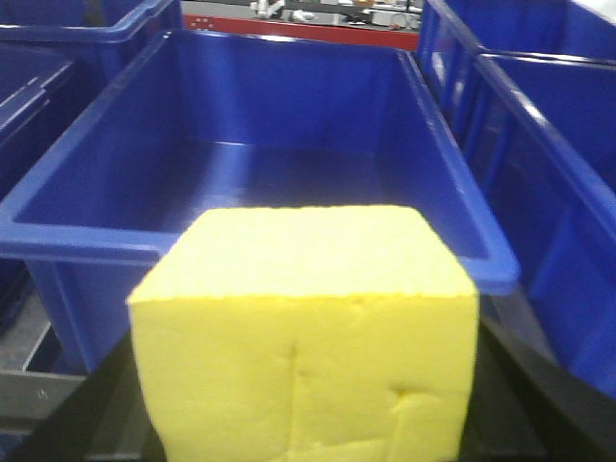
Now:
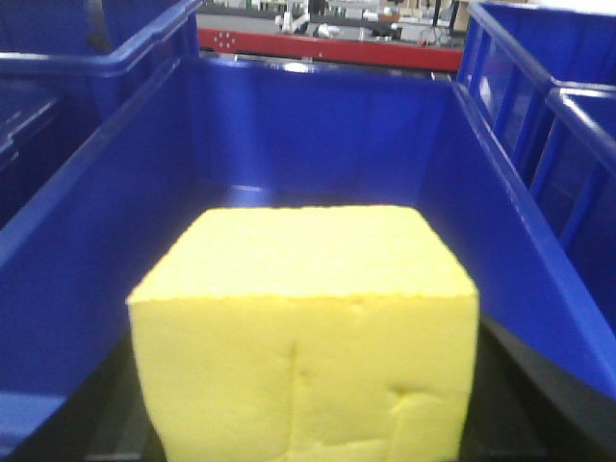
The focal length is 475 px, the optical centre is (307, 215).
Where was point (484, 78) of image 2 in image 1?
[437, 54]
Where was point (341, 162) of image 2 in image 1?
[309, 121]
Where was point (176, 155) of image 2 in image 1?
[169, 113]
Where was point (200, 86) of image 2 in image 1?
[188, 54]
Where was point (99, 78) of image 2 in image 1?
[106, 45]
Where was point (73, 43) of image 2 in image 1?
[72, 20]
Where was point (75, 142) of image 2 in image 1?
[85, 99]
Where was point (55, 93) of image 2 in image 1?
[70, 57]
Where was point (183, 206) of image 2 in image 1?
[175, 158]
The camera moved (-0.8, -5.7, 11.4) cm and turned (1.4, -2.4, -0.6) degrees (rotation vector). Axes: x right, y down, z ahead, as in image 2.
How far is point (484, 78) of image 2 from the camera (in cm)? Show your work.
Match in image 1: (437, 54)
Lens distortion: small
Corrected for the turn = (437, 54) rotated by (-1.4, 2.4, 0.6) degrees = (459, 66)
Shift in x = 459 - 484 = -25 px
Pixels from centre = 459 - 307 = 152 px
Depth = (focal length × move right - pixels from centre × move ahead) / shift = (475 × (-0.8) - 152 × 11.4) / (-25) = (-380 - 1732.8) / (-25) = -2112.8 / (-25) = 84.5 cm
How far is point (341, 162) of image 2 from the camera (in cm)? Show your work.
Match in image 1: (309, 121)
Lens distortion: small
Corrected for the turn = (309, 121) rotated by (-1.4, 2.4, 0.6) degrees = (330, 133)
Shift in y = 133 - 162 = -29 px
Pixels from centre = 133 - 215 = -82 px
Depth = (focal length × move down - pixels from centre × move ahead) / shift = (475 × (-5.7) - (-82) × 11.4) / (-29) = (-2707.5 - (-934.8)) / (-29) = -1772.7 / (-29) = 61.1 cm
